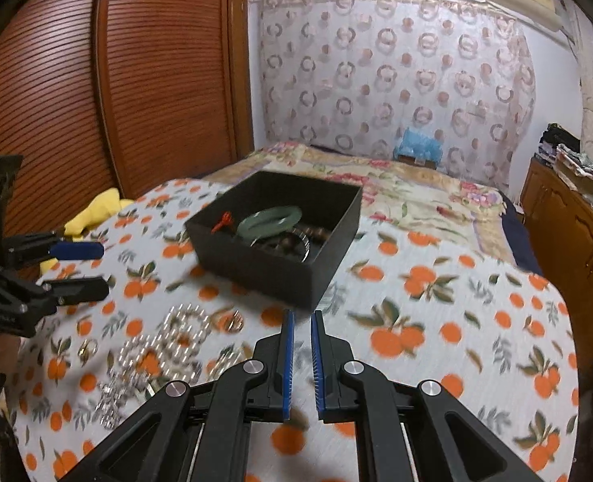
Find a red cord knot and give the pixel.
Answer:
(223, 219)

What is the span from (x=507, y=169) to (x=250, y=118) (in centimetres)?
228.0

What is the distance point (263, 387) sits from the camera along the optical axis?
2.77 inches

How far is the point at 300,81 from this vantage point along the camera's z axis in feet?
6.01

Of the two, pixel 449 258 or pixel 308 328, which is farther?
pixel 449 258

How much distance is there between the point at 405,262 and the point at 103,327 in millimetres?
315

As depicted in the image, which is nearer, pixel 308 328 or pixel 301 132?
pixel 308 328

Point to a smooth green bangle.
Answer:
[270,222]

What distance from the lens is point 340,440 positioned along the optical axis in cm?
11.4

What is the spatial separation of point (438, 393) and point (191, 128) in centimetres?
125.1

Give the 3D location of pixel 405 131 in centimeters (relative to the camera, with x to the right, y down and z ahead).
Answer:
(86.8, -89.4, 172.9)

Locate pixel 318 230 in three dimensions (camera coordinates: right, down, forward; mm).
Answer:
(23, -12, 263)

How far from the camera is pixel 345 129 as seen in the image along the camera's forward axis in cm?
193.2

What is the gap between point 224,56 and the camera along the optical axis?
1007mm

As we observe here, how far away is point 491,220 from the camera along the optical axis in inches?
33.32

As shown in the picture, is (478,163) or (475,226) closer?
(475,226)

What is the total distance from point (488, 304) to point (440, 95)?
1942 millimetres

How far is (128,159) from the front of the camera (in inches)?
30.33

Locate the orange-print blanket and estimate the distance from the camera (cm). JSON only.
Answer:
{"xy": [443, 307], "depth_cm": 18.8}

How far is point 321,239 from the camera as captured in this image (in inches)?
10.08
